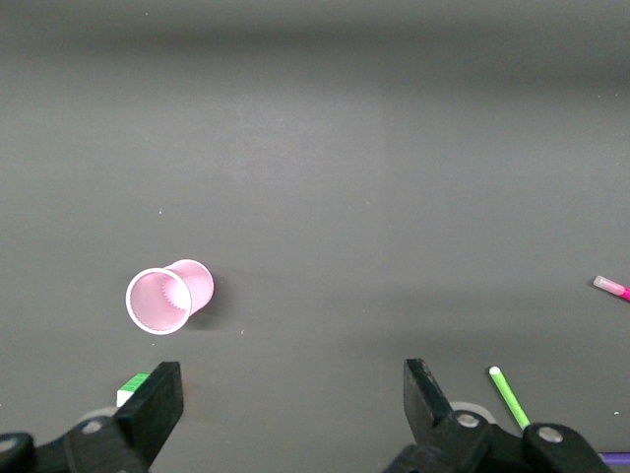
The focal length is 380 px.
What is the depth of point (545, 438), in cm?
9.5
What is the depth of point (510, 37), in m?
0.52
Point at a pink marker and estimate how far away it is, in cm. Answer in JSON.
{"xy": [602, 283], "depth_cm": 54.2}
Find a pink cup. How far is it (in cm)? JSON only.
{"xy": [167, 295], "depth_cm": 57.9}
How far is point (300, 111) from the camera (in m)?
0.56
